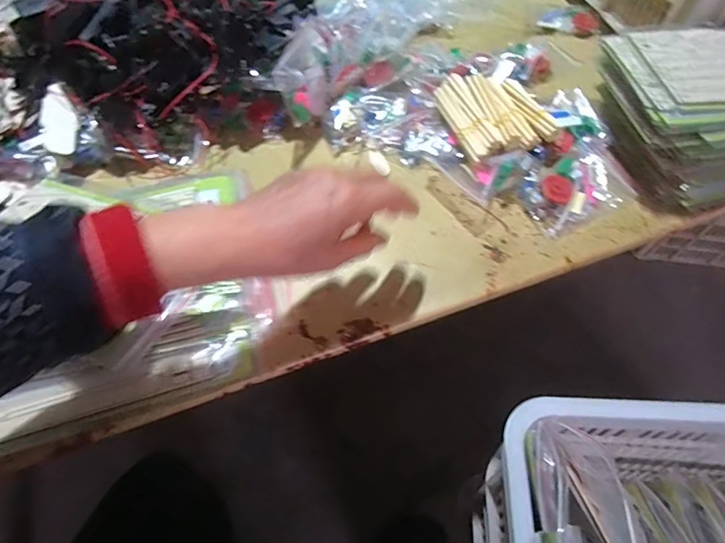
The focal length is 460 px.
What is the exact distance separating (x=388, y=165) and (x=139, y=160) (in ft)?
0.900

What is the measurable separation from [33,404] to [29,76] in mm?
363

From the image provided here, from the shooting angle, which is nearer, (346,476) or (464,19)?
(464,19)

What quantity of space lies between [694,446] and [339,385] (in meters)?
0.777

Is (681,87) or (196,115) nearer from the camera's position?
(681,87)

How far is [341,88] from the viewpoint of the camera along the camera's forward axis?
1.721 feet

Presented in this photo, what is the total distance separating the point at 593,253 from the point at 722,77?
0.200m

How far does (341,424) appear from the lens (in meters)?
1.097

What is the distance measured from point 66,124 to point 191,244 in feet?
1.143

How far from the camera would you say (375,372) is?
1146 mm

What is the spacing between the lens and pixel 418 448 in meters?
1.025

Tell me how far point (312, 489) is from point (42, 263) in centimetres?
93.0

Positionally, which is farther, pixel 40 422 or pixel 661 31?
pixel 661 31

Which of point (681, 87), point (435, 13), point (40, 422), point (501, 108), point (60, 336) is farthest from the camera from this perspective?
point (435, 13)

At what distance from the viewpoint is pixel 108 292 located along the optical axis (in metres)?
0.249

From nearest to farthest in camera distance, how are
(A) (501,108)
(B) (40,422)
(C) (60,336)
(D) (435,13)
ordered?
(C) (60,336), (B) (40,422), (A) (501,108), (D) (435,13)

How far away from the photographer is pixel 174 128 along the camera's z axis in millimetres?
516

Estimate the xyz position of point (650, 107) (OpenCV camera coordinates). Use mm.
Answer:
(257, -146, 411)

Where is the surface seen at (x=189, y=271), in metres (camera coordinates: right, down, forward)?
(-0.101, 0.000, 0.268)

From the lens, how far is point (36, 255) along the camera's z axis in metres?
0.238

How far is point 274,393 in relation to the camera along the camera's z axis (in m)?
1.110

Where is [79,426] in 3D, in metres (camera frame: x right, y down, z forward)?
(-0.213, 0.116, 0.346)

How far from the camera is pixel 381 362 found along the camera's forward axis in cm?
115.7
